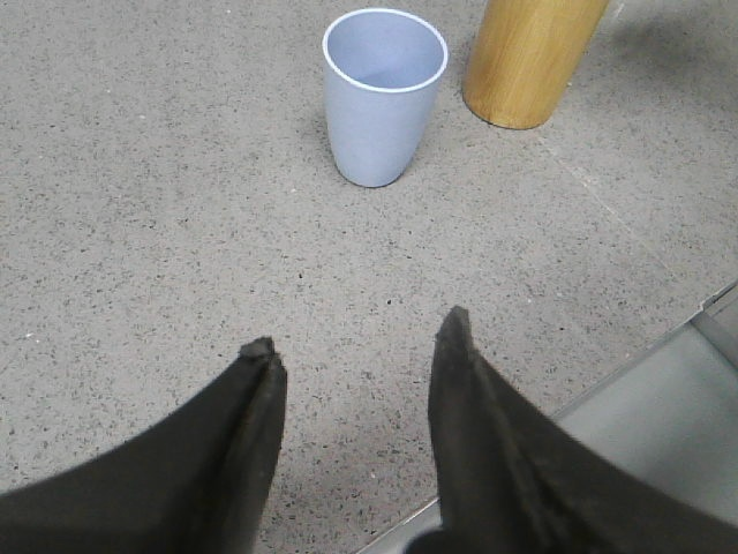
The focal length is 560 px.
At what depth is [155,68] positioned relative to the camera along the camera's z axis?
1.560 feet

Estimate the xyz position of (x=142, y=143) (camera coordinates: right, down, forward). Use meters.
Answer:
(-0.172, -0.081, 0.430)

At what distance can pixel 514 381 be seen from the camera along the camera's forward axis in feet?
1.159

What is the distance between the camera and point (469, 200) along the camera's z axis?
42.9cm

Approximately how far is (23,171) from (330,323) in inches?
9.75

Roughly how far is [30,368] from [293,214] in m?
0.187

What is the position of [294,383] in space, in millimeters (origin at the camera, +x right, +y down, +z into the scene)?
(-45, 79, 339)

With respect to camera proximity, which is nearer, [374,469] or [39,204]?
[374,469]

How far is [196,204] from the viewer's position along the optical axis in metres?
0.404

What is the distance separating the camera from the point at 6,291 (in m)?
0.355

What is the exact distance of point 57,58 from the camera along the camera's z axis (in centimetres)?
47.2

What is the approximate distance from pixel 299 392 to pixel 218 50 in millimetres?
317

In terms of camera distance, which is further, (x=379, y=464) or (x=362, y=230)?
(x=362, y=230)

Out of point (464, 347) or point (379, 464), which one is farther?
point (379, 464)

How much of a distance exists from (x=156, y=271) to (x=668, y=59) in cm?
50.1

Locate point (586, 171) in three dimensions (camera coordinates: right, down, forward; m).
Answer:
(0.174, -0.064, 0.456)

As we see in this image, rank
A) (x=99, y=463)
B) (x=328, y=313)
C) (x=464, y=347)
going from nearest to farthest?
(x=99, y=463) < (x=464, y=347) < (x=328, y=313)

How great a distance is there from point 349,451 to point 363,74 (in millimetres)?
253

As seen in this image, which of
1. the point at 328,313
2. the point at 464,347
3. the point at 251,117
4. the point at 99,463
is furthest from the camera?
the point at 251,117

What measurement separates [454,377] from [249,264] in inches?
11.29

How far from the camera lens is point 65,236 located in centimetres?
38.0

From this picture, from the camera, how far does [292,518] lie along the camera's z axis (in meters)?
0.300

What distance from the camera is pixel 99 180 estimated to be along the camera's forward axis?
0.407 metres
